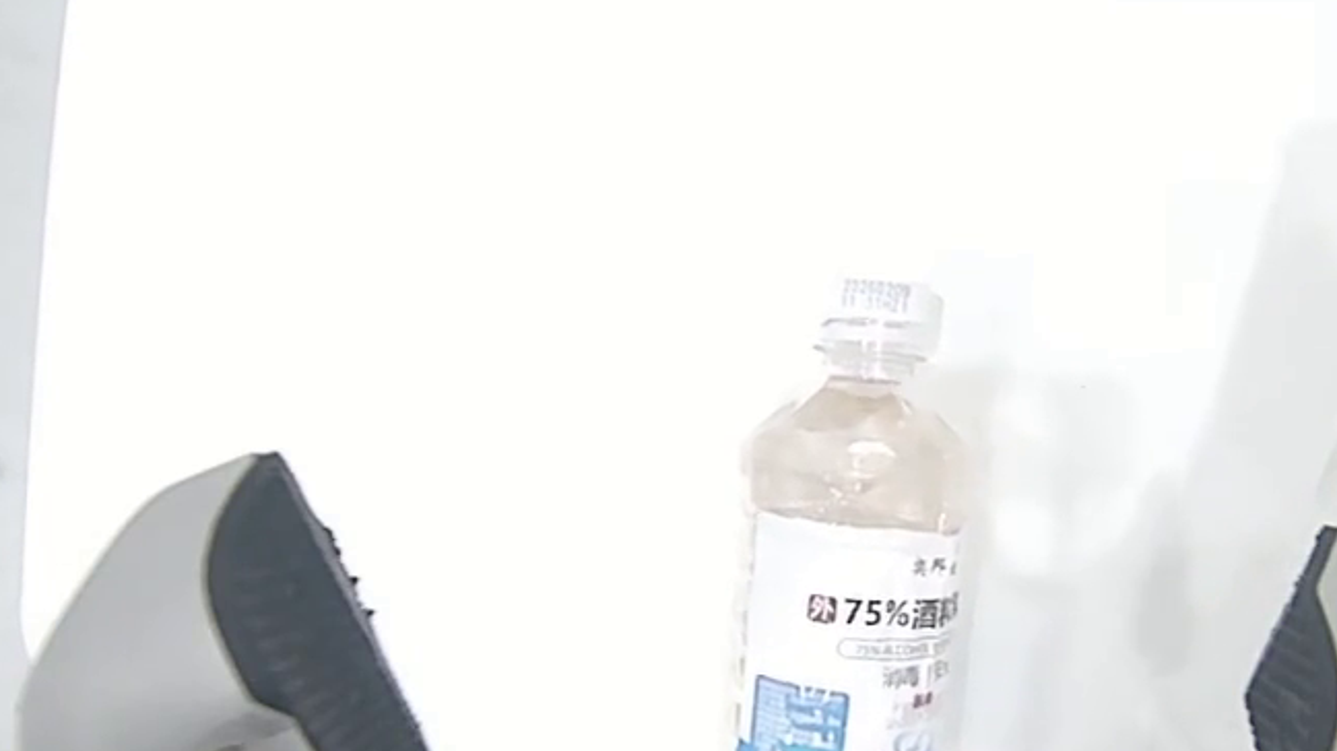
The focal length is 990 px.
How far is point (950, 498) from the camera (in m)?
0.264
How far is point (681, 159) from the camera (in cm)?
29.9
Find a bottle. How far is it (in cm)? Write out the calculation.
Position in the image: (846, 613)
Edges: (741, 597), (957, 613)
Apparent size = √((957 − 741)² + (613 − 597)²) = 217 px
Physical size ≈ 5.8 cm
Distance = focal length × physical size ÷ apparent size = 990 × 5.8 ÷ 217 = 26.5 cm
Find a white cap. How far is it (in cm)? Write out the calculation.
Position in the image: (875, 310)
Edges: (835, 307), (939, 324)
Apparent size = √((939 − 835)² + (324 − 307)²) = 105 px
Physical size ≈ 2.8 cm
Distance = focal length × physical size ÷ apparent size = 990 × 2.8 ÷ 105 = 26.4 cm
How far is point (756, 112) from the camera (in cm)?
29.5
